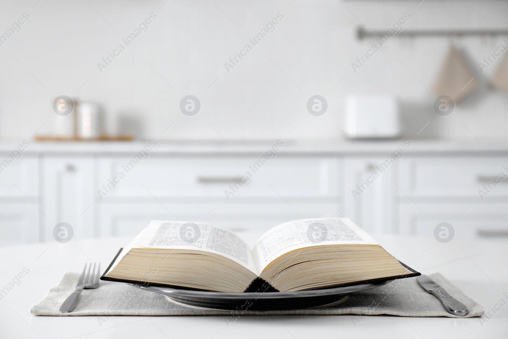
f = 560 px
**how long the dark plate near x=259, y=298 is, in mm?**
roughly 250 millimeters

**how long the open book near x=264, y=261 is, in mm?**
roughly 300 millimeters

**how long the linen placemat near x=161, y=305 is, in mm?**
roughly 441 millimeters

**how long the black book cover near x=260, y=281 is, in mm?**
roughly 319 millimeters

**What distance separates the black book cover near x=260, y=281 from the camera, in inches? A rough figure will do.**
roughly 23 inches

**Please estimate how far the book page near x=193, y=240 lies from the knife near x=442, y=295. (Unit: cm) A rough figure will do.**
roughly 26 centimeters

